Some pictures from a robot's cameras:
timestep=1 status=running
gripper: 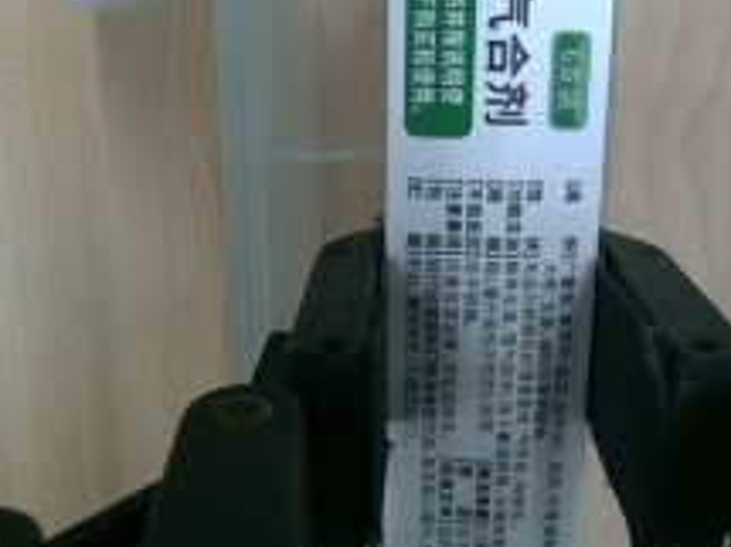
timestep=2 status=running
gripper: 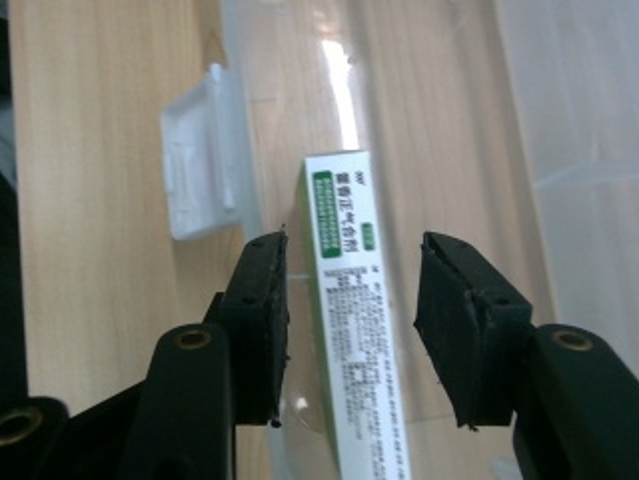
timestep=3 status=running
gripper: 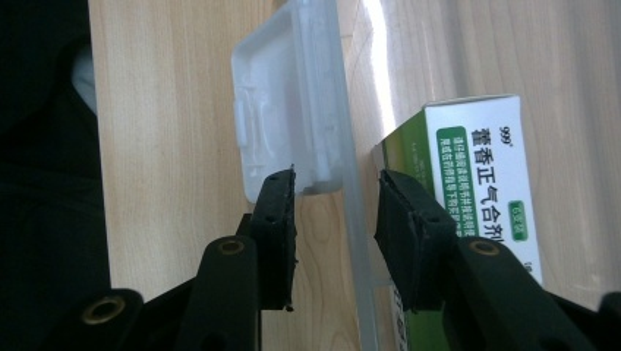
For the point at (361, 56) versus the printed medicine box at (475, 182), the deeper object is the point at (361, 56).
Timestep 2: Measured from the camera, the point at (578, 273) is 28 cm away.
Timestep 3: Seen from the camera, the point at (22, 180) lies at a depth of 25 cm.
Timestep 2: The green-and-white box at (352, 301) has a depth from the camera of 18 cm.
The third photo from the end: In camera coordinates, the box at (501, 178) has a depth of 9 cm.
